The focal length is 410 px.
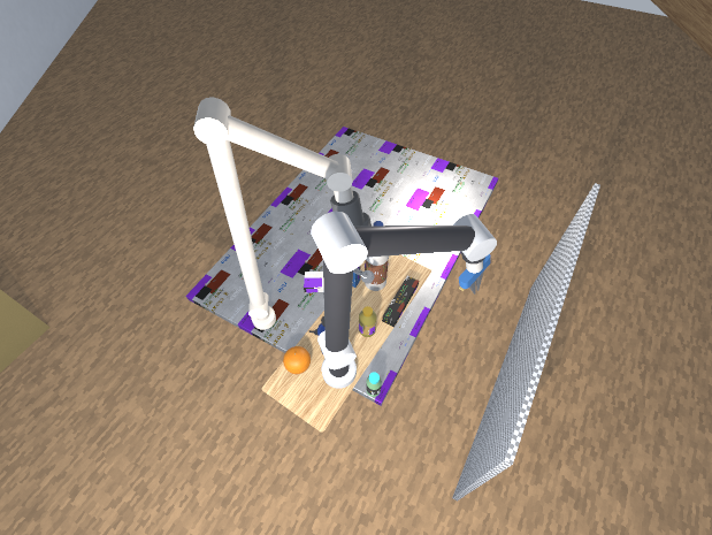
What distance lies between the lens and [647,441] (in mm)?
1705

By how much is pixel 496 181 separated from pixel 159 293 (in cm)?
174.4

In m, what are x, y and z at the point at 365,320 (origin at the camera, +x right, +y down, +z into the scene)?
(0.028, 0.161, 1.253)

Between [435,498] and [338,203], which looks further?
[435,498]

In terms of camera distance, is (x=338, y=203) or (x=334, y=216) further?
(x=338, y=203)

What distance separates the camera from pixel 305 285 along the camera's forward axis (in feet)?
4.638

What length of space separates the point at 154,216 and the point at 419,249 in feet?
6.914

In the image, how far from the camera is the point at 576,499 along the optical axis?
1.583m

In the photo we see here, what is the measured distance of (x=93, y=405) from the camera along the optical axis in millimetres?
1810

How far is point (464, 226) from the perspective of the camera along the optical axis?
980 millimetres

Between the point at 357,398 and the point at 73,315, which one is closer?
the point at 357,398

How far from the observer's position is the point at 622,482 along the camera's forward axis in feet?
5.304

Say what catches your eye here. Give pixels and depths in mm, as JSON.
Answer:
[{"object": "box", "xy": [400, 302], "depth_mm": 1360}, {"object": "bottle", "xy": [367, 322], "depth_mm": 1255}]

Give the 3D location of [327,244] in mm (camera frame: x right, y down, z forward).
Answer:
(-51, -41, 732)

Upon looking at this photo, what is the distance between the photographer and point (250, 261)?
42.39 inches

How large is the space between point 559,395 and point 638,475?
38.7 centimetres

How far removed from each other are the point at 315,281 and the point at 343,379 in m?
0.367

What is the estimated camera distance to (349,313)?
0.946 m
